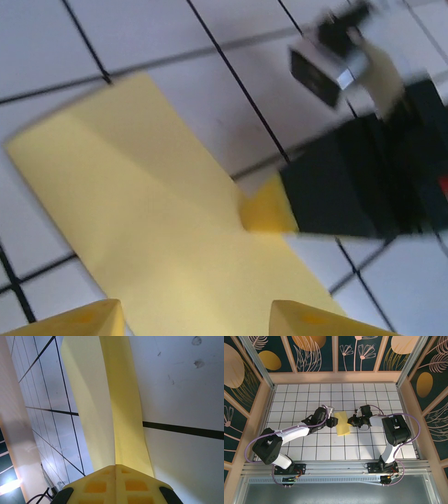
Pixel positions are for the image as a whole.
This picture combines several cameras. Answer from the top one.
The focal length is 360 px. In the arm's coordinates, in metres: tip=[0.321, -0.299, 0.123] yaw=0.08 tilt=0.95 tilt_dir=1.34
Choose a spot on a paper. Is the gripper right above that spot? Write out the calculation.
Paper: at (160, 239)
Spot straight below the gripper: (109, 333)
Error right in the image ≈ 0.025 m
Error up in the image ≈ 0.053 m
Image right, in the arm's axes = (cos(yaw), sin(yaw)) = (cos(0.08), sin(0.08)) = (0.997, 0.080)
Image up, in the arm's axes = (-sin(yaw), cos(yaw)) = (-0.080, 0.997)
Move = error right × image right + error up × image up = 0.025 × (0.997, 0.080) + 0.053 × (-0.080, 0.997) = (0.021, 0.055) m
Goal = tip + move = (0.321, -0.299) + (0.021, 0.055) = (0.342, -0.244) m
Length of the move = √(0.021² + 0.055²) = 0.059 m
Lined up (within 0.02 m)? 0.059 ≥ 0.02, so no
